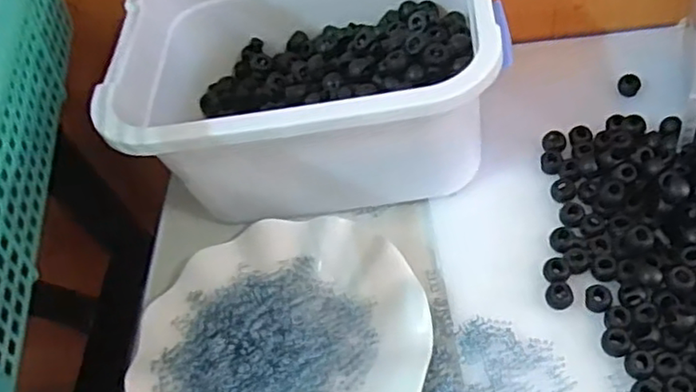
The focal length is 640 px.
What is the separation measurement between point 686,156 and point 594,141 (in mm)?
68

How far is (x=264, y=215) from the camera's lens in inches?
18.77

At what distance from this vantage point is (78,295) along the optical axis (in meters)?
0.622

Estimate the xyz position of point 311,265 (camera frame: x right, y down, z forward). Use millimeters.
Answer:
(-22, 49, 454)

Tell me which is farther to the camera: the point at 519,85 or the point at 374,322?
the point at 519,85

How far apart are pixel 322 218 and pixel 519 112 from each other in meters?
0.176

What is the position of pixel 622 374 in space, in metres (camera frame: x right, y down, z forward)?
(0.163, 0.105, 0.354)

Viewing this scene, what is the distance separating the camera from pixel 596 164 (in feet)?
1.407

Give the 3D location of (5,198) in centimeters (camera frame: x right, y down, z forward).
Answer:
(-16.5, 0.2, 34.5)

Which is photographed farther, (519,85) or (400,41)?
(519,85)

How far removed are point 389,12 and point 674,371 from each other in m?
0.338

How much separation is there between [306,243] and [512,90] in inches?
8.20

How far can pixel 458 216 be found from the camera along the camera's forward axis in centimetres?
45.3

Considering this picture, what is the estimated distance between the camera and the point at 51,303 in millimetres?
591

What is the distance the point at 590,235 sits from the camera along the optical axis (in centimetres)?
41.1

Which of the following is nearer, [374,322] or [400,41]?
[374,322]

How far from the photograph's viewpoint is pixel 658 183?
41.0 centimetres

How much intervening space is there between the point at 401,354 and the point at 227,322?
11.2cm

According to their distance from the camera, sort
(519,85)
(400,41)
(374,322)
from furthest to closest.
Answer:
(519,85) > (400,41) > (374,322)

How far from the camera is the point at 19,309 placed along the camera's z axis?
34.3 centimetres

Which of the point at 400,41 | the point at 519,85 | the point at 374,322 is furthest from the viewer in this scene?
the point at 519,85

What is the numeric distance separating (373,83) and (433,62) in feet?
0.142

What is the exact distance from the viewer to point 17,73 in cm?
38.2
